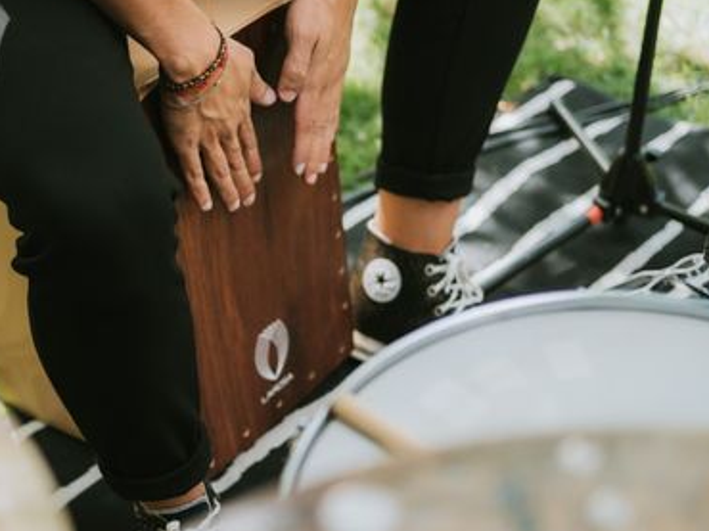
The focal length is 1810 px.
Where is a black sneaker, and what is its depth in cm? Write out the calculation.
Pixel: (405, 290)
Edges: (351, 305), (468, 271)
Size in pixels = sqrt((468 - 351)^2 + (305 - 271)^2) = 122 px
Physical size: about 12.1 cm
Depth = focal length * physical size / size in pixels = 1810 * 12.1 / 122 = 179.5 cm
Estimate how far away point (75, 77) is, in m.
1.382
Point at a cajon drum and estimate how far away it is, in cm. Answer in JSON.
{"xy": [219, 259], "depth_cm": 159.6}
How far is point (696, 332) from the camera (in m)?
1.188
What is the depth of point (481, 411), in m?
1.143
